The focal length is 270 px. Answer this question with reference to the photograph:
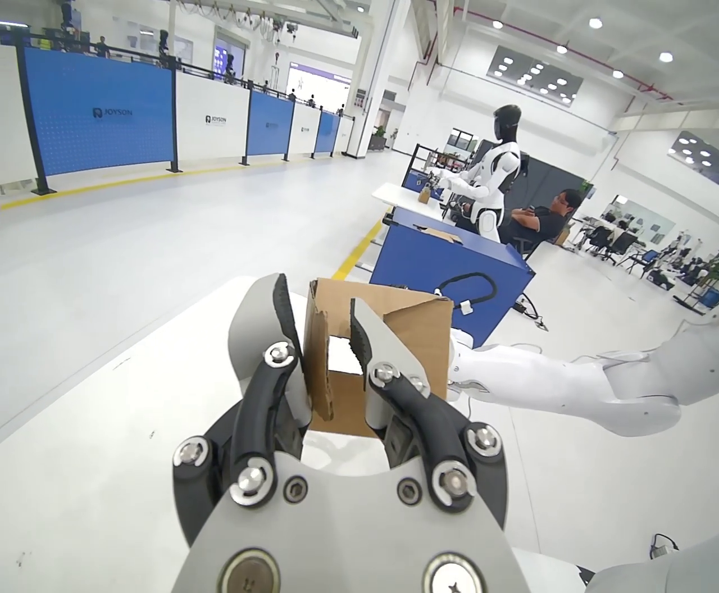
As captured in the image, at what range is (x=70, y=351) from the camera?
3.591 feet

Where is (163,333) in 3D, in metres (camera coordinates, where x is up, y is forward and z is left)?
(-0.056, 0.496, 0.353)

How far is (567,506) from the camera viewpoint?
1181mm

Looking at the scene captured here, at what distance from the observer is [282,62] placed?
618.4 centimetres

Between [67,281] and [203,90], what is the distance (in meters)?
2.926

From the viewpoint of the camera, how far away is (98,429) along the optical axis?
0.339 metres

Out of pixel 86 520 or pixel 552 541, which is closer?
pixel 86 520

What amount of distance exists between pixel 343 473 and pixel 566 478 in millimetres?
1602

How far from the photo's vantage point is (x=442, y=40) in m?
6.164

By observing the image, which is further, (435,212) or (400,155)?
(400,155)

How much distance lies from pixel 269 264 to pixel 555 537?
225.9 centimetres

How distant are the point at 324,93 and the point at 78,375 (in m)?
7.665

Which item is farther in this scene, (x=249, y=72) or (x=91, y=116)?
(x=249, y=72)

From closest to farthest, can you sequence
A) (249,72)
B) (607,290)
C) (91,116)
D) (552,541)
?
(552,541)
(91,116)
(607,290)
(249,72)

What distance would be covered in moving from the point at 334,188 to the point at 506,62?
594.7 centimetres

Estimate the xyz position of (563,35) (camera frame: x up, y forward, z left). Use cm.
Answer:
(601.9, 529.1, -477.3)

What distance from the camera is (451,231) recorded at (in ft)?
4.121

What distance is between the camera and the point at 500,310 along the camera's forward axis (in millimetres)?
1160

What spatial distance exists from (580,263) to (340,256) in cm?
557.0

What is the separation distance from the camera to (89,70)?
1.922 metres

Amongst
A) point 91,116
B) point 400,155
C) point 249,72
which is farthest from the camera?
point 400,155

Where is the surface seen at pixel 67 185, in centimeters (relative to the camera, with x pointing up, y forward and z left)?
(104.6, 218.5, 250.1)

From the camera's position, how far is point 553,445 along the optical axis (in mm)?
1463
